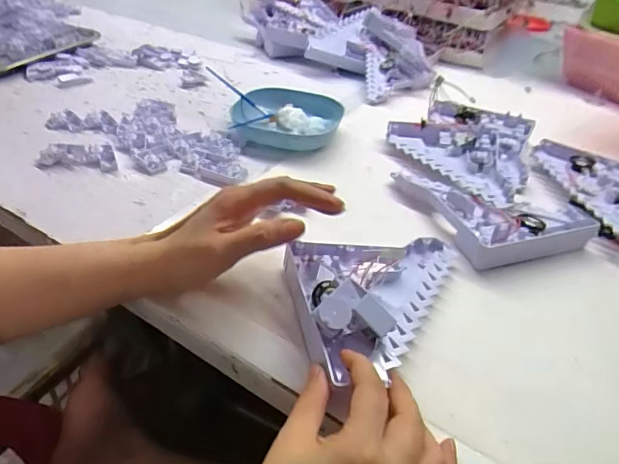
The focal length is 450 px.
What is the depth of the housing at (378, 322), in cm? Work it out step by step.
Edges: (284, 267), (453, 267)
Real size ≈ 12.8 cm
Size in pixels = 453 − 284 = 169 px
Distance from the camera = focal length × real size ÷ size in pixels = 450 × 12.8 ÷ 169 = 34.1 cm
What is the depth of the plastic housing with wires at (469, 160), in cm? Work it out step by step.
Edges: (385, 137), (527, 165)
Real size ≈ 18.2 cm
Size in pixels = √((527 − 385)² + (165 − 137)²) = 145 px
Distance from the camera = focal length × real size ÷ size in pixels = 450 × 18.2 ÷ 145 = 56.5 cm
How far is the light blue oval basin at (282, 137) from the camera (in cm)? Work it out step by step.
Edges: (229, 109), (337, 128)
Real size ≈ 14.7 cm
Size in pixels = √((337 − 229)² + (128 − 109)²) = 110 px
Distance from the camera = focal length × real size ÷ size in pixels = 450 × 14.7 ÷ 110 = 60.1 cm
